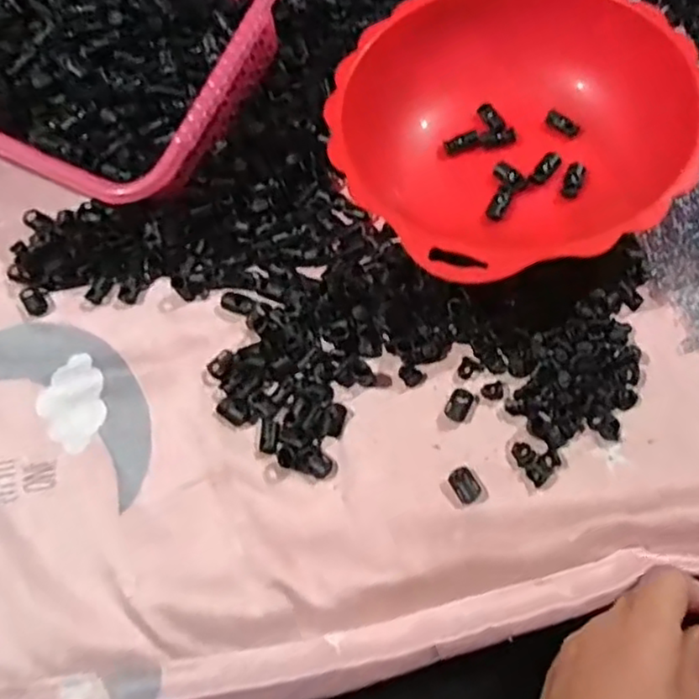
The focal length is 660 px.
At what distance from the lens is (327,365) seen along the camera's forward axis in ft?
1.450

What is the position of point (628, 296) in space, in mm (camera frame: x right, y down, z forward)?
(184, -34, 412)

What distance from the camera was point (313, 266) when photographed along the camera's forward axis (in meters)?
0.472

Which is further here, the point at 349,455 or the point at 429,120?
the point at 429,120

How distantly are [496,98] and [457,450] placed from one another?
27.0 centimetres

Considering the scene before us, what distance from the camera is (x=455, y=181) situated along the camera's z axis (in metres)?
0.473

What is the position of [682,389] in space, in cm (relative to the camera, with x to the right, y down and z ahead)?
(21.1, 2.6, 39.5)

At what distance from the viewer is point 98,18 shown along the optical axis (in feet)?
1.530

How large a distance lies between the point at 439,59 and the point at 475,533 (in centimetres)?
33.3

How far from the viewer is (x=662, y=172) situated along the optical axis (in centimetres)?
40.7

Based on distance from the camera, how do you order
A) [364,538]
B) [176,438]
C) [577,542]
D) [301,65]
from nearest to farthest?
1. [577,542]
2. [364,538]
3. [176,438]
4. [301,65]

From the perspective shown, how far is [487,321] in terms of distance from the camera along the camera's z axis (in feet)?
1.377

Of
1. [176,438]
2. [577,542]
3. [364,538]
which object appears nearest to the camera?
[577,542]

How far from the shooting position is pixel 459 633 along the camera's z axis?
37.5 cm

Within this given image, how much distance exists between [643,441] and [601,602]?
0.096 metres

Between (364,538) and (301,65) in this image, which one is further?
(301,65)

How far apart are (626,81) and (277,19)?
0.946 feet

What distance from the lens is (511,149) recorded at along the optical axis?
470mm

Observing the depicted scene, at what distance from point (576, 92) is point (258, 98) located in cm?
24.6

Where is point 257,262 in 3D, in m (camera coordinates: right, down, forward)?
(-0.063, -0.064, 0.479)

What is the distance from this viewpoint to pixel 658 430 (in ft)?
1.278

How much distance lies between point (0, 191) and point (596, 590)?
508mm

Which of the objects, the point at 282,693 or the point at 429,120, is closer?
the point at 282,693
